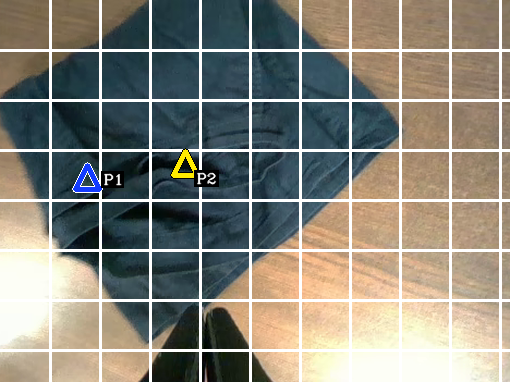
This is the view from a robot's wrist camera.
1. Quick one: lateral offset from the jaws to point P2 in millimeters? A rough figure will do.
For the fingers to line up with point P2, the hand should shift 20 mm left.
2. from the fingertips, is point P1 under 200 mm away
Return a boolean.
false
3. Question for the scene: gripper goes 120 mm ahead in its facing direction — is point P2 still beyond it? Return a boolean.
true
